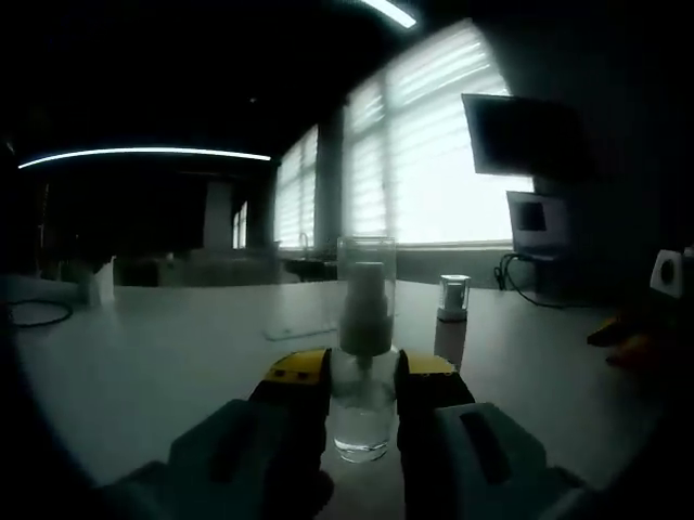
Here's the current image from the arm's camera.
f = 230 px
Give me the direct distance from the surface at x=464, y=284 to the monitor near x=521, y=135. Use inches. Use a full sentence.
The real-world distance between the surface at x=464, y=284 and the monitor near x=521, y=135 is approximately 30.7 inches.
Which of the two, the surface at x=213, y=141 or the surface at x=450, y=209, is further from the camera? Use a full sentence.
From the camera's viewpoint, the farther of the surface at x=213, y=141 and the surface at x=450, y=209 is the surface at x=213, y=141.
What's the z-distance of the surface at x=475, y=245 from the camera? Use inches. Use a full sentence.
From the viewpoint of this photo, the surface at x=475, y=245 is 42.2 inches away.
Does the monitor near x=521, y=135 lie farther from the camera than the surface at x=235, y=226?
no
